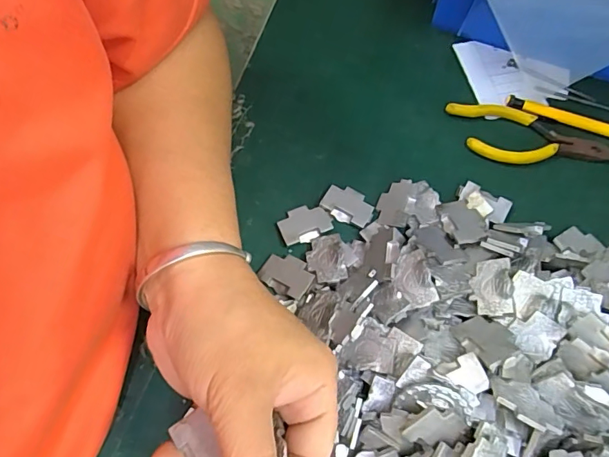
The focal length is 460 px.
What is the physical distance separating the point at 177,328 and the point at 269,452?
6.0 cm

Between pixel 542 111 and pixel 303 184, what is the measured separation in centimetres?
19.4

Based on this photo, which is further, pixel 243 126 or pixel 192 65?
pixel 243 126

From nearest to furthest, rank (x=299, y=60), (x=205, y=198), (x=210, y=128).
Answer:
(x=205, y=198)
(x=210, y=128)
(x=299, y=60)

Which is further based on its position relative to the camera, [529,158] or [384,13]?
[384,13]

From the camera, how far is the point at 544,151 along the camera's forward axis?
0.346m

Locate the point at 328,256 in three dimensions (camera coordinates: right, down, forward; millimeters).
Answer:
(16, 19, 308)

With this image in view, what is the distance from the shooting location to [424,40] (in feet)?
1.266

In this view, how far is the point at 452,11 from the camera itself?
1.174 feet

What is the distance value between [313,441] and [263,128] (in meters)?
0.229

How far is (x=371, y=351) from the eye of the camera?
26.1 centimetres

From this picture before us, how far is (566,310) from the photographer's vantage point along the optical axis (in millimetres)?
262

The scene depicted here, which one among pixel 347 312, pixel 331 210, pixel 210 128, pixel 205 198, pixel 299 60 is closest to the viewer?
pixel 205 198

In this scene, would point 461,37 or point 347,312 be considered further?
point 461,37

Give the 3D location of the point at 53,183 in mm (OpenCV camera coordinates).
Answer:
(-90, -16, 167)

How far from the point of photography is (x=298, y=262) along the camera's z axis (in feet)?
1.015

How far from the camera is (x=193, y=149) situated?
0.234 metres

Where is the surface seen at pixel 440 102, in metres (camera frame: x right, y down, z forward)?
(0.106, -0.098, 0.363)

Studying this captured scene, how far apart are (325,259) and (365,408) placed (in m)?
0.099

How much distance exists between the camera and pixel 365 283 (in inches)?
11.21

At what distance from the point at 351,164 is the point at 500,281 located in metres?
0.130

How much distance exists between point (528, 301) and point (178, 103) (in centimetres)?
22.5

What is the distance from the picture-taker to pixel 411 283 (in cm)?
28.2
